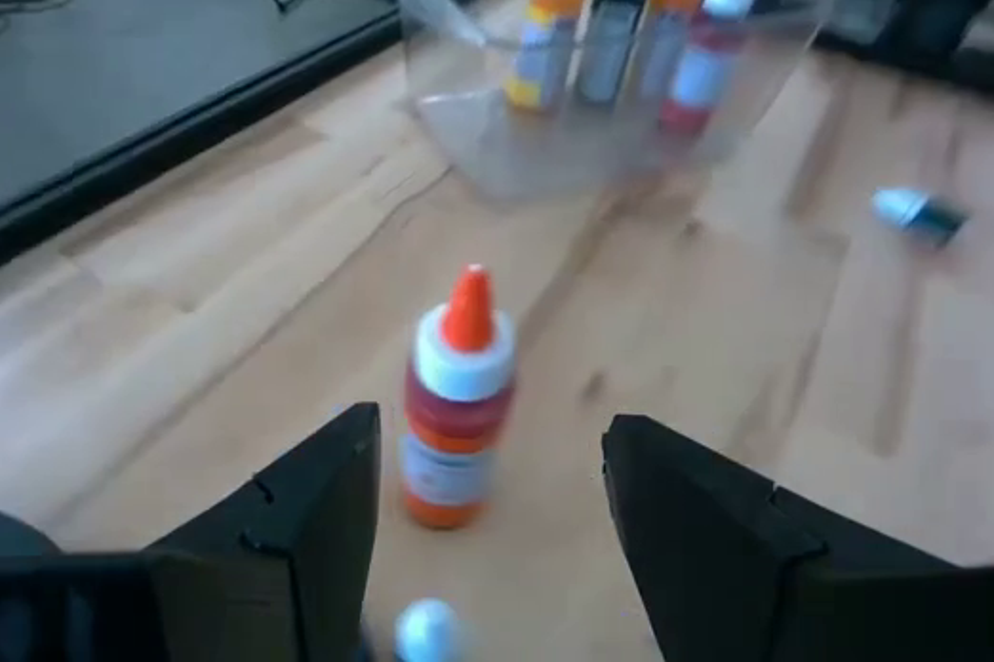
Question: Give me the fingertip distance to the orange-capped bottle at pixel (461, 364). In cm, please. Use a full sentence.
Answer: The Euclidean distance from the gripper fingertips to the orange-capped bottle at pixel (461, 364) is 6.1 centimeters.

